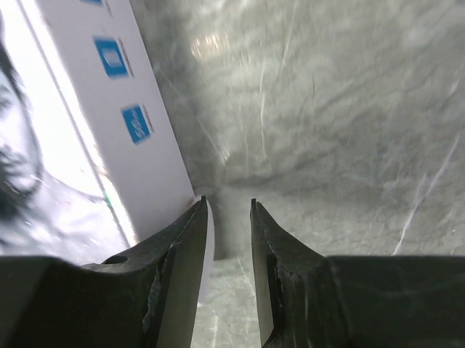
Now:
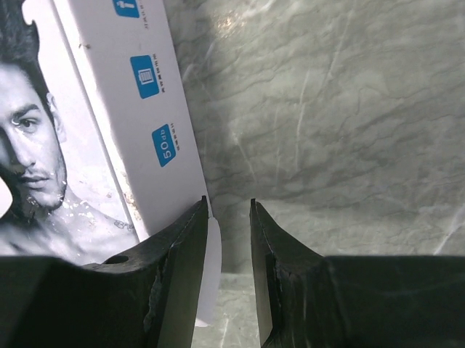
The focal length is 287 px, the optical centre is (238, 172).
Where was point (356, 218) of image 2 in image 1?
[326, 199]
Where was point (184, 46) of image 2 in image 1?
[151, 47]
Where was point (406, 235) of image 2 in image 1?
[375, 212]
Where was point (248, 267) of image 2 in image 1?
[231, 260]
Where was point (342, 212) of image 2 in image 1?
[312, 195]
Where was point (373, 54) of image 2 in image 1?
[321, 39]
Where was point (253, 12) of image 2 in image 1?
[209, 10]
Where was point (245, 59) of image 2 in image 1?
[206, 54]
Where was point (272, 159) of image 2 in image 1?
[241, 148]
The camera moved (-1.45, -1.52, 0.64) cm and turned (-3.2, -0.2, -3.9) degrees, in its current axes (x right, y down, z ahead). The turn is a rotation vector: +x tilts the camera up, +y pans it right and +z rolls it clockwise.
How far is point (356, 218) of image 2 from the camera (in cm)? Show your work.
In image 1: (326, 199)
Lens distortion: small
Without the rotation = (326, 199) rotated by (3.2, 0.2, 3.9) degrees = (325, 189)
Disparity in x = 325 - 356 = -31 px
Pixels from centre = 325 - 238 = 87 px
Depth = (focal length * move right - pixels from centre * move ahead) / disparity = (287 * (-1.45) - 87 * 0.64) / (-31) = (-416.15 - 55.68) / (-31) = -471.83 / (-31) = 15.2 cm
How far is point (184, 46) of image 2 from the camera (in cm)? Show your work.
In image 1: (151, 47)
Lens distortion: small
Without the rotation = (151, 47) rotated by (3.2, 0.2, 3.9) degrees = (159, 22)
Disparity in x = 159 - 184 = -25 px
Pixels from centre = 159 - 238 = -79 px
Depth = (focal length * move right - pixels from centre * move ahead) / disparity = (287 * (-1.45) - (-79) * 0.64) / (-25) = (-416.15 - (-50.56)) / (-25) = -365.59 / (-25) = 14.6 cm
